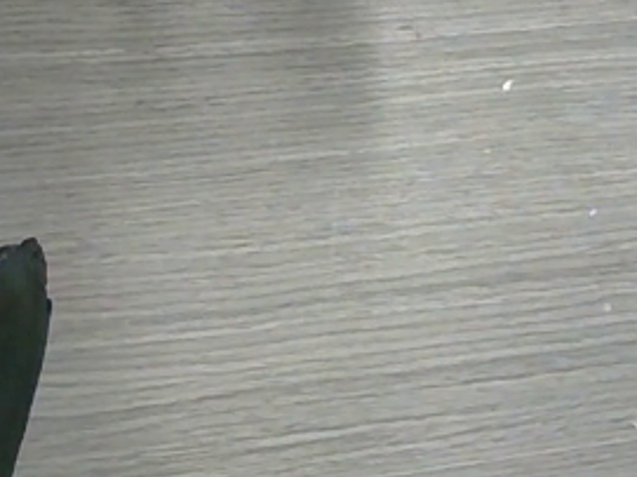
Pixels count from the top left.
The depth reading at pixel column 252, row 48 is 10.2 inches.
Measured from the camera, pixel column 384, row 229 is 11.0 inches away.
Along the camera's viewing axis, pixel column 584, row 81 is 10.7 inches out.
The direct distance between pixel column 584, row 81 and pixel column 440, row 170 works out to 1.8 inches.
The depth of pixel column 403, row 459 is 12.0 inches.
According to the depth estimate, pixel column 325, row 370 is 11.5 inches from the camera.
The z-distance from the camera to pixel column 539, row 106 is 10.8 inches.
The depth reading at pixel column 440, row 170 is 10.9 inches.
